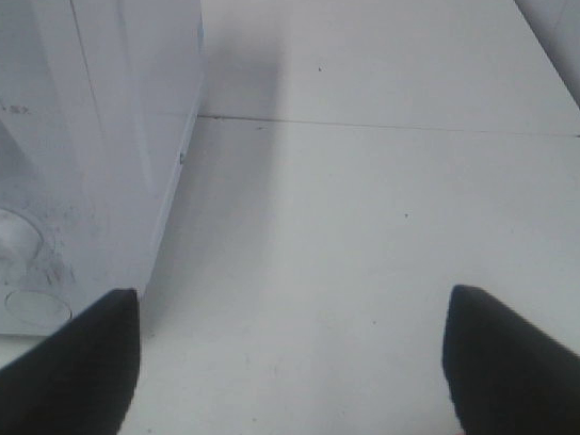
Measure how far the point at (417, 245) and the point at (478, 253) are from each other. Give it in mm. Answer in JSON.
Answer:
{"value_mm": 46}
For the point at (478, 253) and the point at (409, 132), whose distance to the camera is larger? Answer in JSON.
Answer:
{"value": "point at (409, 132)"}
Range to the point at (28, 319) (mm)? Answer in JSON.
Answer:
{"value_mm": 315}
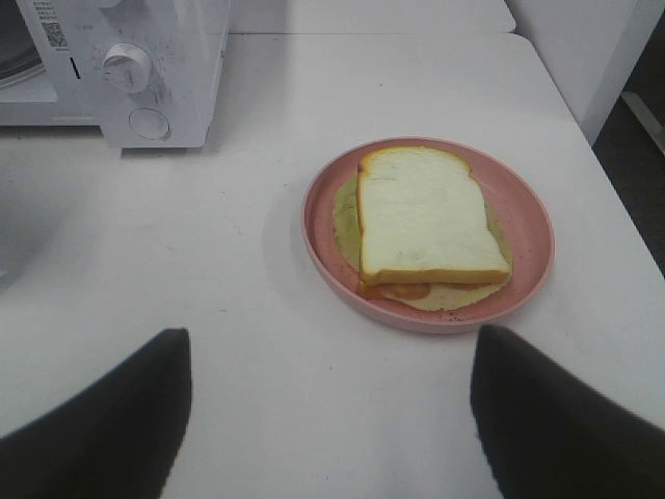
Measure how far the round pink plate located at (525, 222) and the sandwich located at (421, 213) are from each other. Give it in mm. Answer in JSON.
Answer:
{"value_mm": 107}
For the point at (586, 452) and the round pink plate located at (525, 222), whose distance to the camera is larger? Answer in JSON.
Answer:
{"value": "round pink plate located at (525, 222)"}
Range to the point at (447, 290) (mm)? Answer in JSON.
Answer:
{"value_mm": 398}
